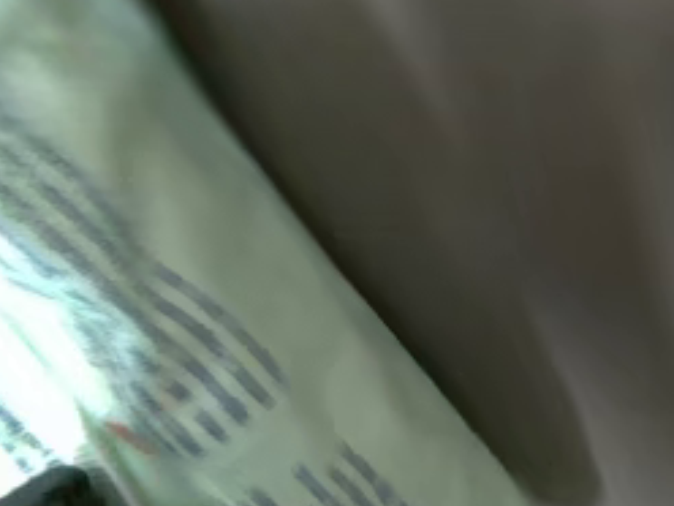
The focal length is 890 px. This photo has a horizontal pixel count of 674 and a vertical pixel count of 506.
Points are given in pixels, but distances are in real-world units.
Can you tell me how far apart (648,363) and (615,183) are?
2.2 centimetres

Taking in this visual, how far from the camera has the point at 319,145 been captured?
0.097 meters

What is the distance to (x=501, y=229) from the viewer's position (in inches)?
3.69

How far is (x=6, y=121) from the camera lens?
0.277 feet

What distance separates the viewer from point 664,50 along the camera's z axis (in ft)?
0.258

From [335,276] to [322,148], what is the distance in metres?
0.014

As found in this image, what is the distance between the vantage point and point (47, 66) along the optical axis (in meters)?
0.084

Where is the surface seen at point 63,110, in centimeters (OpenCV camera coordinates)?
(-2.4, -1.3, 8.5)

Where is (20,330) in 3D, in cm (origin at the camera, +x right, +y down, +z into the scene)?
(-3.0, 0.7, 9.3)

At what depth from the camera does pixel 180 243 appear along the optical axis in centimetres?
8.7

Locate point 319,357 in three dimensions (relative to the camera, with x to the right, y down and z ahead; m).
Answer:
(-0.001, 0.010, 0.090)

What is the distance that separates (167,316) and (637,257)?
0.047 meters

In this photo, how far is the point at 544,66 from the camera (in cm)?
8.4

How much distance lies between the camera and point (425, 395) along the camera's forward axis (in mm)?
96

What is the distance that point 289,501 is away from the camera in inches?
3.54
